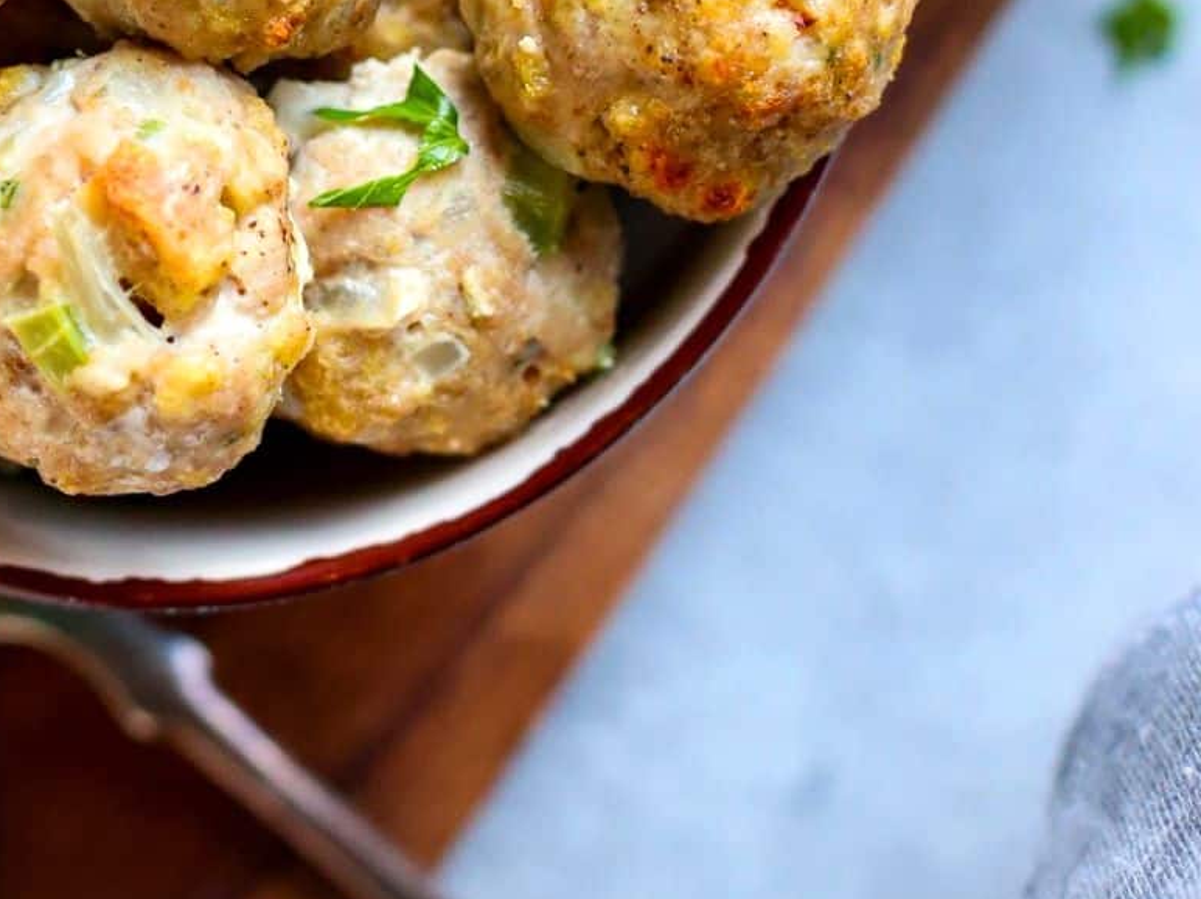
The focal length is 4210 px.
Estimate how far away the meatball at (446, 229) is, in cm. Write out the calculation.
Edge pixels: (446, 49), (446, 457)
Actual size ≈ 3.8 cm
Size in pixels = 457 − 49 = 408 px
Depth = focal length × actual size / size in pixels = 4210 × 3.8 / 408 = 39.2 cm
